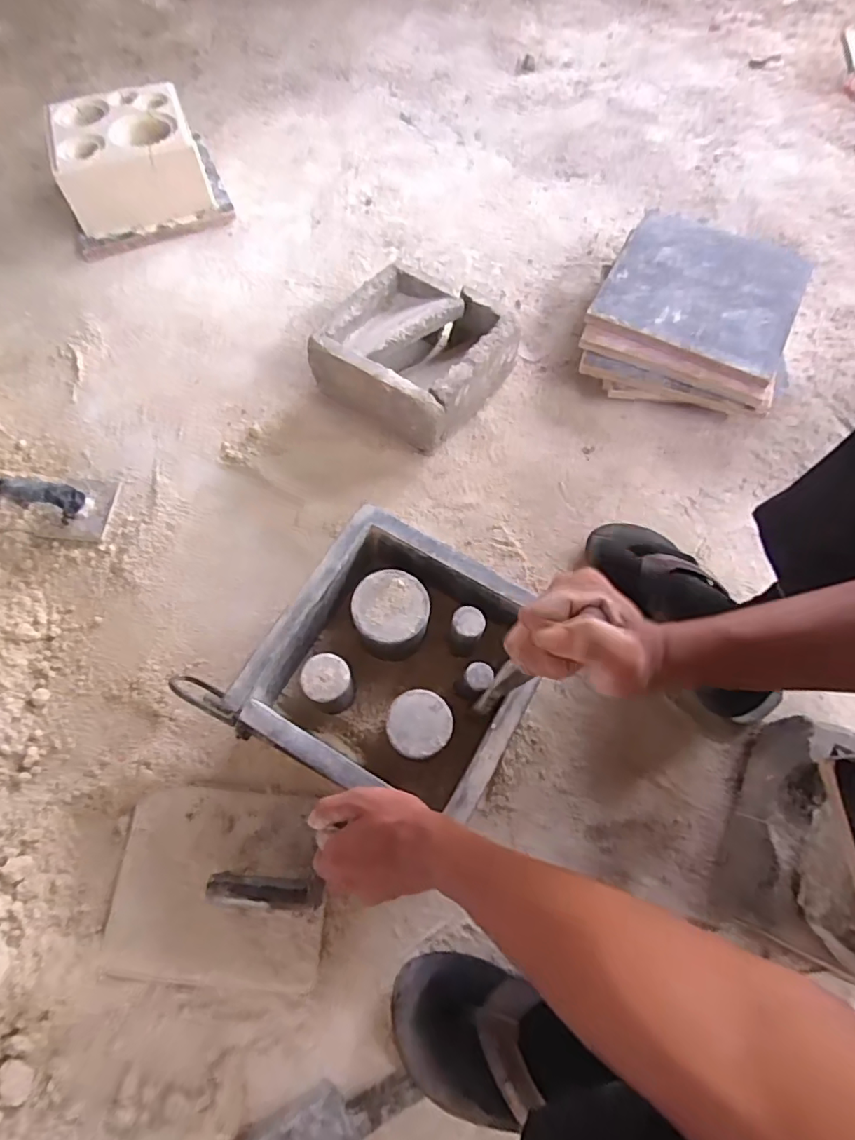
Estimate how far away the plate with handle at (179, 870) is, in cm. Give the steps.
Edge pixels: (107, 914), (324, 914)
Real size ≈ 20.5 cm
Apparent size = 324 − 107 = 217 px
Focal length ≈ 550 px
Distance from the camera = focal length × real size / apparent size = 550 × 20.5 / 217 = 52.0 cm
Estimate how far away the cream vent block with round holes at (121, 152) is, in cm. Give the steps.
Edge pixels: (112, 90), (152, 233)
Real size ≈ 22.9 cm
Apparent size = √((152 − 112)² + (233 − 90)²) = 148 px
Distance from the camera = focal length × real size / apparent size = 550 × 22.9 / 148 = 85.1 cm
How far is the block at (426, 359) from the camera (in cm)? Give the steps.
Edge pixels: (336, 308), (487, 401)
Real size ≈ 23.9 cm
Apparent size = √((487 − 336)² + (401 − 308)²) = 177 px
Distance from the camera = focal length × real size / apparent size = 550 × 23.9 / 177 = 74.3 cm
